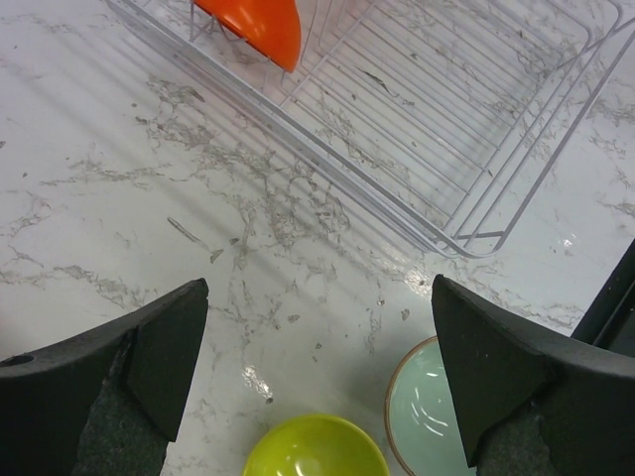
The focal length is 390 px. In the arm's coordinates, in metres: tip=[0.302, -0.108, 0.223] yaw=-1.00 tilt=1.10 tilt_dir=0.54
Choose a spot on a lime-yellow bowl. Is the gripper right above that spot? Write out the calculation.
Lime-yellow bowl: pixel (316, 447)
Where the gripper would land: (311, 309)
Error right in the image ≈ 0.003 m
Error up in the image ≈ -0.112 m
Image right, in the arm's axes = (cos(yaw), sin(yaw)) = (cos(-1.00), sin(-1.00)) = (0.540, -0.841)
Image up, in the arm's axes = (-sin(yaw), cos(yaw)) = (0.841, 0.540)
Move = error right × image right + error up × image up = 0.003 × (0.540, -0.841) + (-0.112) × (0.841, 0.540) = (-0.093, -0.063) m
New position = tip + move = (0.302, -0.108) + (-0.093, -0.063) = (0.209, -0.171) m
Length of the move = √((-0.093)² + (-0.063)²) = 0.112 m
Lined up (within 0.02 m)? 0.112 ≥ 0.02, so no
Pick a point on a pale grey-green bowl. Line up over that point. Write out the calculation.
Pale grey-green bowl: pixel (429, 416)
Where the gripper would land: (311, 309)
Error right in the image ≈ 0.098 m
Error up in the image ≈ -0.090 m
Image right, in the arm's axes = (cos(yaw), sin(yaw)) = (cos(-1.00), sin(-1.00)) = (0.540, -0.841)
Image up, in the arm's axes = (-sin(yaw), cos(yaw)) = (0.841, 0.540)
Move = error right × image right + error up × image up = 0.098 × (0.540, -0.841) + (-0.090) × (0.841, 0.540) = (-0.023, -0.131) m
New position = tip + move = (0.302, -0.108) + (-0.023, -0.131) = (0.279, -0.239) m
Length of the move = √((-0.023)² + (-0.131)²) = 0.133 m
Lined up before moving (within 0.02 m)? 0.133 ≥ 0.02, so no
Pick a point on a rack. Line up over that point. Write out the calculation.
Rack: pixel (427, 129)
Where the gripper would land: (311, 309)
Error right in the image ≈ 0.119 m
Error up in the image ≈ 0.182 m
Image right, in the arm's axes = (cos(yaw), sin(yaw)) = (cos(-1.00), sin(-1.00)) = (0.540, -0.841)
Image up, in the arm's axes = (-sin(yaw), cos(yaw)) = (0.841, 0.540)
Move = error right × image right + error up × image up = 0.119 × (0.540, -0.841) + 0.182 × (0.841, 0.540) = (0.217, -0.002) m
New position = tip + move = (0.302, -0.108) + (0.217, -0.002) = (0.519, -0.110) m
Length of the move = √(0.217² + (-0.002)²) = 0.217 m
Lined up before moving (within 0.02 m)? 0.217 ≥ 0.02, so no
